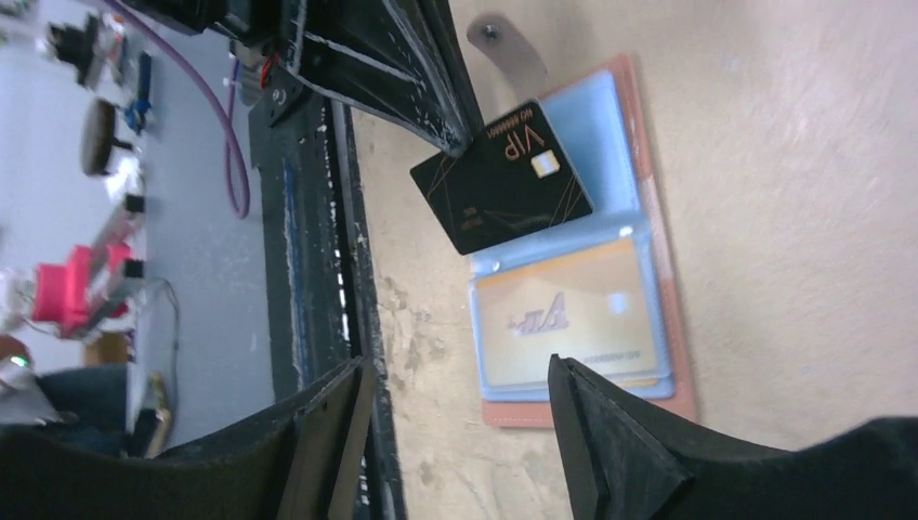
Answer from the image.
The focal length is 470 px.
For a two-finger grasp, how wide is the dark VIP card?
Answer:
4.9 centimeters
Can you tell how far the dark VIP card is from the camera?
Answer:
21.5 centimeters
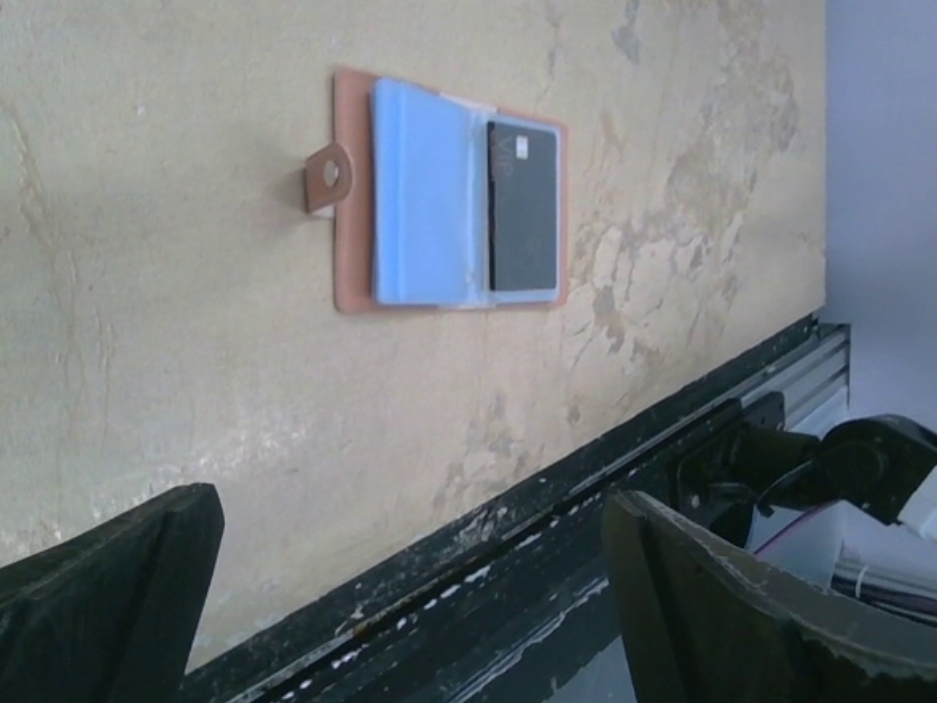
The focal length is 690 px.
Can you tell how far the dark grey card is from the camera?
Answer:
36.3 centimeters
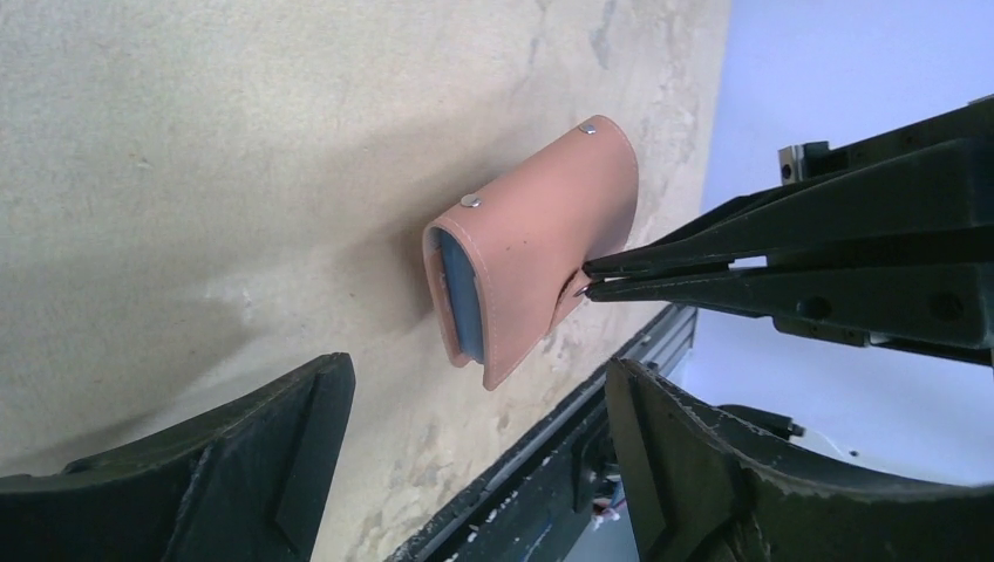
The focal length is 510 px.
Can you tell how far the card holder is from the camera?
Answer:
18.2 centimeters
